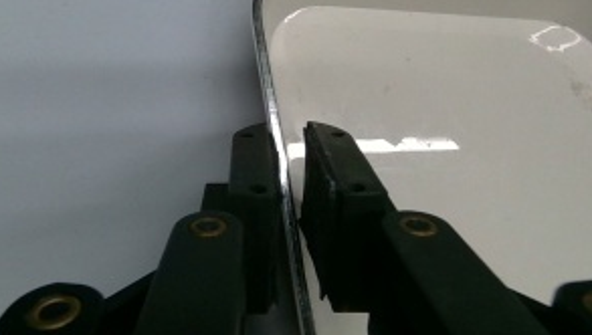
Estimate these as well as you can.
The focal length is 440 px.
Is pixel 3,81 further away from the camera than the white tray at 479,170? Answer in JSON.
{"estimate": false}
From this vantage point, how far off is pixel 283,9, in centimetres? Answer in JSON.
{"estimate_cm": 13.0}
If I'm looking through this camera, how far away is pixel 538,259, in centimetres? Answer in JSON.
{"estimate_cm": 13.1}
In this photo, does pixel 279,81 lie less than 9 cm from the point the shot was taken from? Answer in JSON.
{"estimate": false}
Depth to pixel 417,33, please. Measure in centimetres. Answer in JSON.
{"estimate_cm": 15.1}
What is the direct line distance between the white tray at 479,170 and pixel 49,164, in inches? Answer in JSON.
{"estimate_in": 4.7}
